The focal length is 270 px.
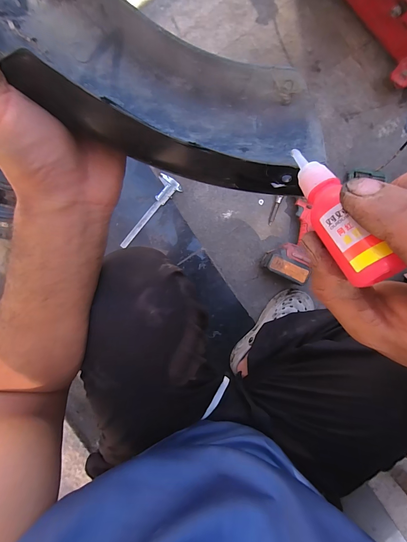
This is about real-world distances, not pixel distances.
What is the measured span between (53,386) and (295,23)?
951 millimetres

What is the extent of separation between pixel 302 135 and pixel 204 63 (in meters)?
0.093

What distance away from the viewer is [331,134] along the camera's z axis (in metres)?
0.695

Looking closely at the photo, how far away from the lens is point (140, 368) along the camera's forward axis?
264 millimetres

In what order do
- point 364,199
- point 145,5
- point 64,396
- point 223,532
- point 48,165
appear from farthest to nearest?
1. point 145,5
2. point 64,396
3. point 223,532
4. point 48,165
5. point 364,199

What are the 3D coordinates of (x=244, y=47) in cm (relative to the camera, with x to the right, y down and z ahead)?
(10.6, -58.3, 69.2)

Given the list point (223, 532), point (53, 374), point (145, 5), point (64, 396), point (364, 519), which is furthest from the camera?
point (364, 519)

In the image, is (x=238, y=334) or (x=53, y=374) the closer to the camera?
(x=53, y=374)

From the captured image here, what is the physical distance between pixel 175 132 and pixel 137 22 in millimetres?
70

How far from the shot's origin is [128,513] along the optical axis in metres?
0.211

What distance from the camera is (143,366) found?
265mm

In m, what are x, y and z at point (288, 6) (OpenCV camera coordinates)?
(0.218, -0.680, 0.683)

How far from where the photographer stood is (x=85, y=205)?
0.619 feet

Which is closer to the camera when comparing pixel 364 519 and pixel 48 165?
pixel 48 165

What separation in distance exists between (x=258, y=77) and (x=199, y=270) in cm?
55.5

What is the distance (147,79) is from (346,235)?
0.192 m

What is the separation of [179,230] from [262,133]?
1.707ft

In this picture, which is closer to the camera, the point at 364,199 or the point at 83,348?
the point at 364,199

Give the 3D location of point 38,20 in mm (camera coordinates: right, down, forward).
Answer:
(-108, -164, 174)

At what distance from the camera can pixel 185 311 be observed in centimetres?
27.6

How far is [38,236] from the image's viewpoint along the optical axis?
186 millimetres

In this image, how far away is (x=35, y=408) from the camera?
0.261 meters

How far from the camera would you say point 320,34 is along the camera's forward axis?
0.690m
